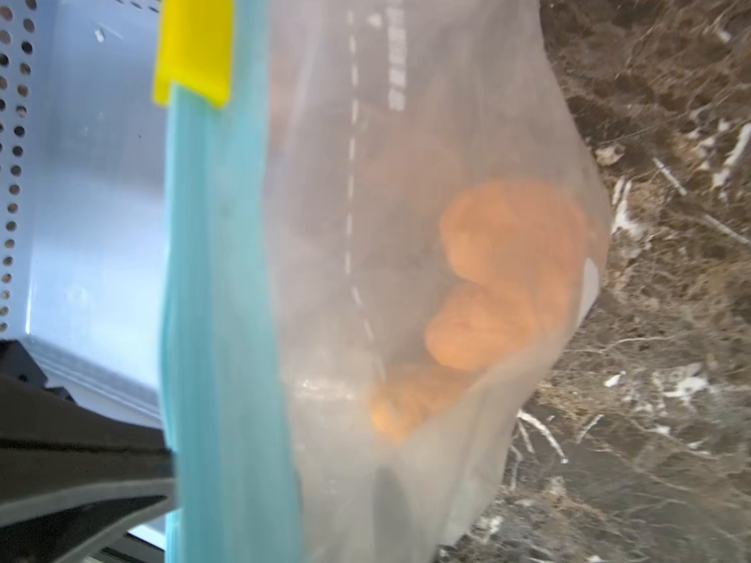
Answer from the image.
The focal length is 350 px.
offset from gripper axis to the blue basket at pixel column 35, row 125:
left by 24.9 centimetres, up by 7.5 centimetres
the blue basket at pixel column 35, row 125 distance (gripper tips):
35.8 centimetres
